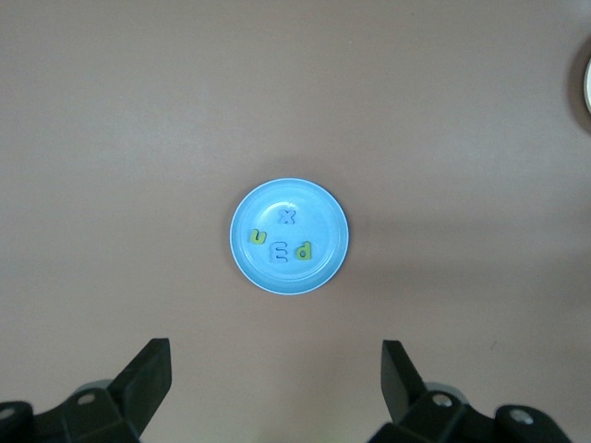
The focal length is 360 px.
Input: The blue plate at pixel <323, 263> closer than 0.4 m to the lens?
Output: no
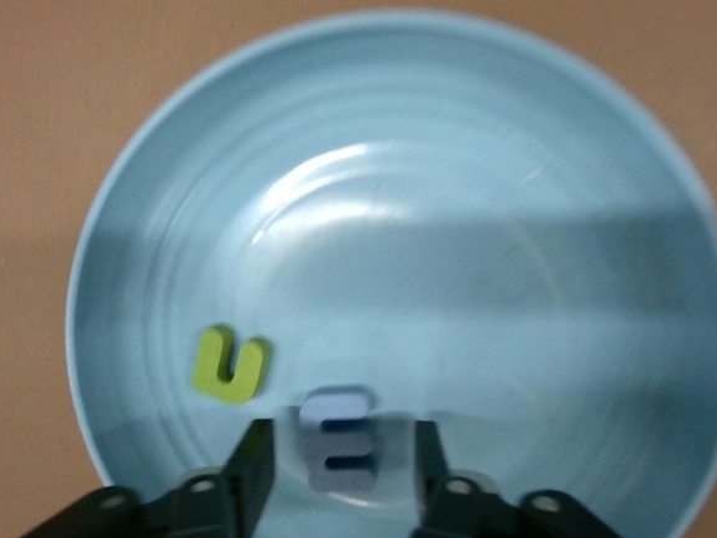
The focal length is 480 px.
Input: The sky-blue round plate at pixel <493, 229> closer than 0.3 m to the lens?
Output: yes
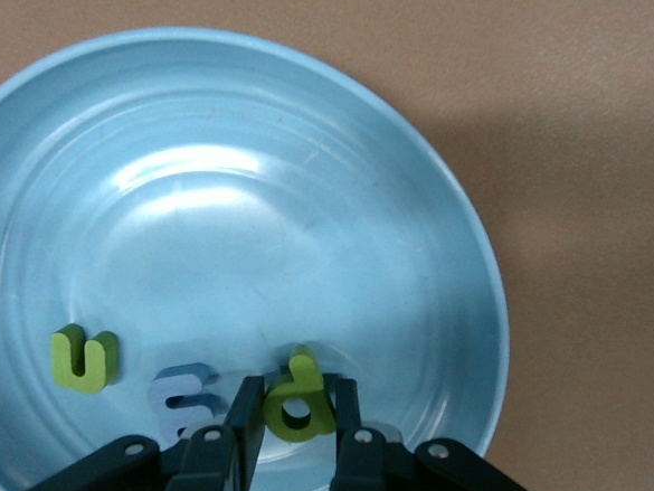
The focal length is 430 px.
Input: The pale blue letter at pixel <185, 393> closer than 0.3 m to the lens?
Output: yes
